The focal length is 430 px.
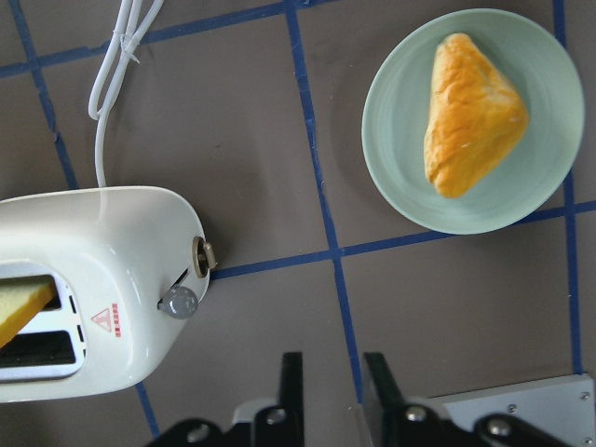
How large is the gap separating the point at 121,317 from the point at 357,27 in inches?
11.93

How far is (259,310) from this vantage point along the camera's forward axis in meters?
0.451

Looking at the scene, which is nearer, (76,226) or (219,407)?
(76,226)

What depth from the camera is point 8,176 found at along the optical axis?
420 millimetres

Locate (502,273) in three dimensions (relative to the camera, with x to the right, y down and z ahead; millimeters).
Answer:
(204, 50, 436)

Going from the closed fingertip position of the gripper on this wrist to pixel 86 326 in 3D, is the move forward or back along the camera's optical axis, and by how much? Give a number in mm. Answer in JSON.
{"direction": "forward", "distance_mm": 125}

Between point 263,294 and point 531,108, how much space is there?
0.308m

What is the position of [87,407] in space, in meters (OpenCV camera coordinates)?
(-0.239, 0.206, 0.484)

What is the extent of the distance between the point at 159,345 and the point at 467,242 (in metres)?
0.299

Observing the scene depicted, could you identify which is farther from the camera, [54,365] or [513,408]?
[513,408]

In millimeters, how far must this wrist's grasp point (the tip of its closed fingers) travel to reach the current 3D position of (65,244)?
202

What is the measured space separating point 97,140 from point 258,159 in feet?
0.484

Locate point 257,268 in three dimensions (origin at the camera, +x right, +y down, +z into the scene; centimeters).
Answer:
(-4.3, 4.6, 44.0)

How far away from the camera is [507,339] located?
455 millimetres

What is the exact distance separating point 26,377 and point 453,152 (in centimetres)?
36.6

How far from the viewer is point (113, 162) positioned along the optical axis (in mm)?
414

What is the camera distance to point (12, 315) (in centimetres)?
26.3

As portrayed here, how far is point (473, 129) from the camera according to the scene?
353 mm

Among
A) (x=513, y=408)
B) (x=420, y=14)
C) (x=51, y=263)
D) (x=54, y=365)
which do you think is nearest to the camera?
(x=51, y=263)

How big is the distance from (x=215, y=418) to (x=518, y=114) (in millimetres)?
432

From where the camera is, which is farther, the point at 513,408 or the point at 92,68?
the point at 513,408

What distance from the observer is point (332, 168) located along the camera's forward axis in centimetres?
41.2

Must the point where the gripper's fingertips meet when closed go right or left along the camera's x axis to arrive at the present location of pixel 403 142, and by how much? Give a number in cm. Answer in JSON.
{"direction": "right", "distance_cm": 8.3}

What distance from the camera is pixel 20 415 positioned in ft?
1.601

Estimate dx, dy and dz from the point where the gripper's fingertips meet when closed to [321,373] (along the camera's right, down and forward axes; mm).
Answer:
(12, 105, 308)

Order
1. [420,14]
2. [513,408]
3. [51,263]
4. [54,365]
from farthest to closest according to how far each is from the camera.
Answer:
[513,408] → [420,14] → [54,365] → [51,263]

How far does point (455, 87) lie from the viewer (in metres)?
0.350
